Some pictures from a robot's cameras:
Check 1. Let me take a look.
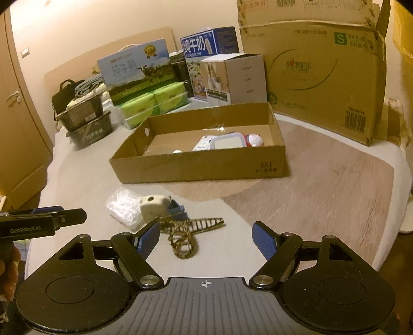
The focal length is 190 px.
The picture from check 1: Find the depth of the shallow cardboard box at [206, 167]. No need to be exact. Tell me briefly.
33 centimetres.
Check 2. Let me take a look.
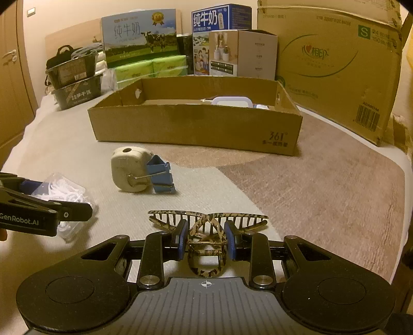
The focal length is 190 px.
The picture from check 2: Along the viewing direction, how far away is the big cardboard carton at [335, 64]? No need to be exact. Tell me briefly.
About 30 centimetres from the camera.
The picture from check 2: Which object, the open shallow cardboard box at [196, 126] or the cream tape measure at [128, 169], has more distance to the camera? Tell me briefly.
The open shallow cardboard box, I'd say.
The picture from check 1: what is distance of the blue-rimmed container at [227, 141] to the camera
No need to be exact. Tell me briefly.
Somewhere near 34 centimetres.
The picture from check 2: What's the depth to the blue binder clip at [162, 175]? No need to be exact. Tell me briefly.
About 20 centimetres from the camera.
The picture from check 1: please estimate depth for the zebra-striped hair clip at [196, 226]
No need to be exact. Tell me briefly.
Approximately 28 centimetres.
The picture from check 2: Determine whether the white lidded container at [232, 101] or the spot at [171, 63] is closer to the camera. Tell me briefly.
The white lidded container at [232, 101] sits closer.
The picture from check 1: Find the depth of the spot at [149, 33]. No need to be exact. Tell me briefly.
About 146 centimetres from the camera.
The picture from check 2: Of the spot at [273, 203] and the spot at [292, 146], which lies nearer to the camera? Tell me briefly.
The spot at [273, 203] is closer.
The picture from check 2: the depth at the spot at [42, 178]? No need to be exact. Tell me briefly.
That's 24 centimetres.
